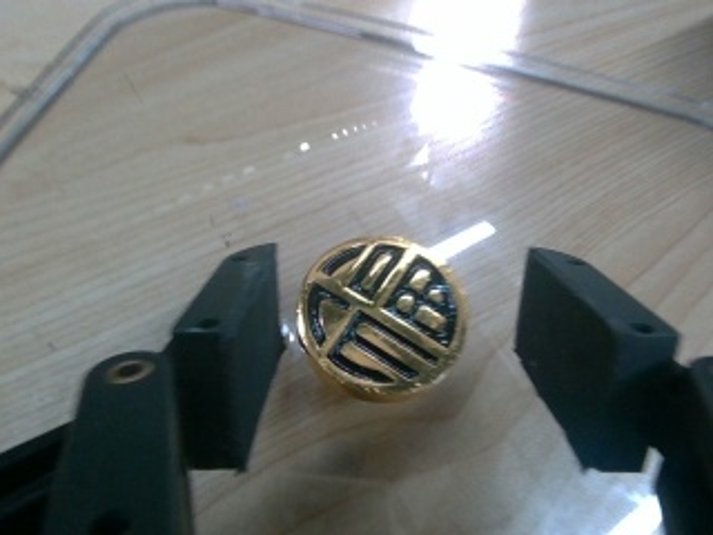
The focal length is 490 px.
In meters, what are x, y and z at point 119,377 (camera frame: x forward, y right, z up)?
(0.067, -0.033, -0.015)

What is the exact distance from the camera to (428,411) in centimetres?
11.6

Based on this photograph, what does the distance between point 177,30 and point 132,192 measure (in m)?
0.075

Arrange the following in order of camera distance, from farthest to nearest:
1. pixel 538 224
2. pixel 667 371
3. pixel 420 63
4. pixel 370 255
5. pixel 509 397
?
pixel 420 63 > pixel 538 224 > pixel 509 397 > pixel 370 255 > pixel 667 371

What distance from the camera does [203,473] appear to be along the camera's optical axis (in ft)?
0.348

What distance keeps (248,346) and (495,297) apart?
0.255 ft

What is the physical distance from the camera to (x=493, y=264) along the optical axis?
0.450ft

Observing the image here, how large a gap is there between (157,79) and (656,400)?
0.552ft

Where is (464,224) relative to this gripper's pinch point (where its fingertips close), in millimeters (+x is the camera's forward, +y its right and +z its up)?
(29, 22, 20)

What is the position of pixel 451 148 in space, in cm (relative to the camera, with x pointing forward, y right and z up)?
(15.7, 3.1, 3.9)

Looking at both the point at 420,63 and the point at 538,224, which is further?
the point at 420,63

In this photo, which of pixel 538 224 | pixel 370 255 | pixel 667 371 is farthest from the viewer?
pixel 538 224

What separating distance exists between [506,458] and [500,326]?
1.30 inches

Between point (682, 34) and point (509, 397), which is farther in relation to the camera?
point (682, 34)

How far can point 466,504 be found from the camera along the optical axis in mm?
107

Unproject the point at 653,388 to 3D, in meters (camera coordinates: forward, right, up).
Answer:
(0.070, 0.044, -0.018)

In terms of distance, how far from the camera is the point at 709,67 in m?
0.187

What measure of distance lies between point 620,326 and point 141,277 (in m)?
0.112

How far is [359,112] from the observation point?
162 millimetres

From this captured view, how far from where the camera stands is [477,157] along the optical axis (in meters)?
0.156

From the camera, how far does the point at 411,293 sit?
0.095 meters

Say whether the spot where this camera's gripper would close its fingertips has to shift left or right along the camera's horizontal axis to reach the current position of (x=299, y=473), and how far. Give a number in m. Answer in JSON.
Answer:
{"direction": "left", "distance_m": 0.022}

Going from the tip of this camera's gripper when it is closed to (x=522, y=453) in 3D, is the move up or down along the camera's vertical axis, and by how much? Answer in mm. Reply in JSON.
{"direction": "down", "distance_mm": 36}

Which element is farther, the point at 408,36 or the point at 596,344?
the point at 408,36

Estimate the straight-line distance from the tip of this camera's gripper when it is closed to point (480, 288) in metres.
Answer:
0.031

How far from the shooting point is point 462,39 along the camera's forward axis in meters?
0.185
